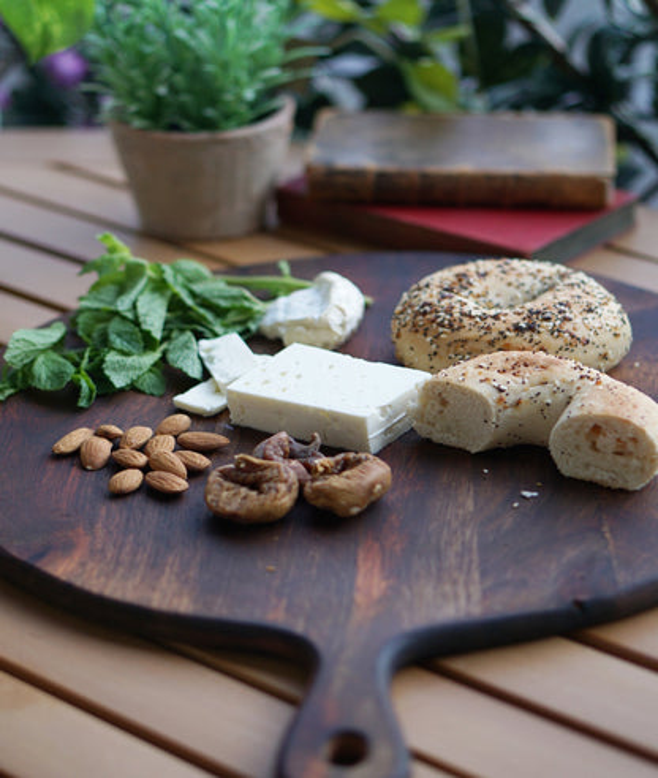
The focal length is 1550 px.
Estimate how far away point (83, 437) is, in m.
0.648
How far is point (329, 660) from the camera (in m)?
0.535
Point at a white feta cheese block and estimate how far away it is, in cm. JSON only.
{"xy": [328, 397], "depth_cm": 65.0}
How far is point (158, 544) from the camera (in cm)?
58.8
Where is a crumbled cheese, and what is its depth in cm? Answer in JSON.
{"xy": [317, 313], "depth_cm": 71.8}
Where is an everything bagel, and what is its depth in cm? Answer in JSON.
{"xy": [508, 313], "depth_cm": 69.0}
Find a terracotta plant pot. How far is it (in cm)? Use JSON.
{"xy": [204, 176], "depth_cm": 84.3}
